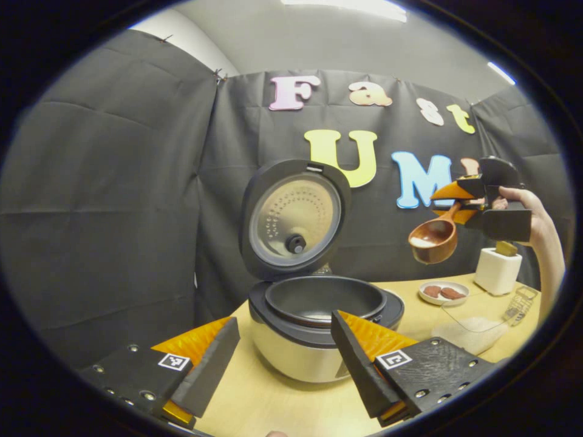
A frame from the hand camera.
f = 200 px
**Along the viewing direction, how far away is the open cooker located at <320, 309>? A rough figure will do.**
around 42 centimeters

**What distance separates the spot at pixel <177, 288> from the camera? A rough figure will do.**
around 66 centimeters

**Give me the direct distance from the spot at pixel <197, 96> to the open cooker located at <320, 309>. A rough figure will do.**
around 126 centimeters

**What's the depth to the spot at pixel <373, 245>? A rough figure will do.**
around 82 centimeters

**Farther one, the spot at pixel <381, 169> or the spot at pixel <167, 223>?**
the spot at pixel <381, 169>

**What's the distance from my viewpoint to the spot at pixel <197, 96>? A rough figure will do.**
around 79 centimeters

